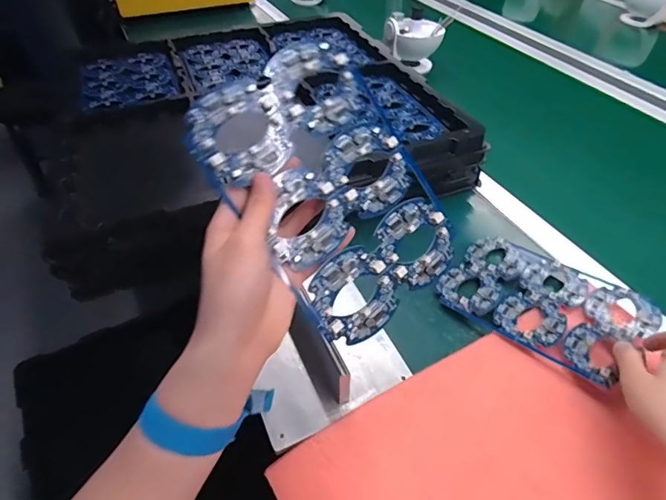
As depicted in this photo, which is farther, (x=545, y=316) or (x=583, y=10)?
(x=583, y=10)

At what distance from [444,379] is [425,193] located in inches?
6.98

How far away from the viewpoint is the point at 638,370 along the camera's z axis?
1.100 ft

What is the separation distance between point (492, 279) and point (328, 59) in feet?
0.986

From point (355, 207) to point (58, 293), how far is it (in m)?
1.172

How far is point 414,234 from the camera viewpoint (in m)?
0.338

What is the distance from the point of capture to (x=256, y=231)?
0.874 feet

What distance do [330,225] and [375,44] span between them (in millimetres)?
567

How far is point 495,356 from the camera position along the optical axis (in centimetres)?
40.8

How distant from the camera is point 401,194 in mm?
334

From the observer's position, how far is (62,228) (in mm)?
442

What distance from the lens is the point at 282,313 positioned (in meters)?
0.274

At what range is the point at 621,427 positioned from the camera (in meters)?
0.351

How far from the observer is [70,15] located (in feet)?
3.507

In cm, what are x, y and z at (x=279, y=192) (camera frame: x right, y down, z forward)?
(-3.7, -4.0, 29.9)

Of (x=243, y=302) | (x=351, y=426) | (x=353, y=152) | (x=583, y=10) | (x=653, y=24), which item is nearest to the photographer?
(x=243, y=302)

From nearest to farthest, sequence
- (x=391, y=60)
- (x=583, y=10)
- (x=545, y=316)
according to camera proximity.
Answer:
(x=545, y=316)
(x=391, y=60)
(x=583, y=10)

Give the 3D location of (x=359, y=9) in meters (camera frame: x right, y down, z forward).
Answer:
(0.091, -0.807, 1.432)

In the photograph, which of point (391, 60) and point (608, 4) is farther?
point (608, 4)

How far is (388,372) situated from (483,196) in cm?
33.0

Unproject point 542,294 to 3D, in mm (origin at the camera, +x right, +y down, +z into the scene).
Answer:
(228, 48, 455)

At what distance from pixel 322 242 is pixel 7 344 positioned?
1.268 m

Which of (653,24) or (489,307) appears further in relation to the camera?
(653,24)
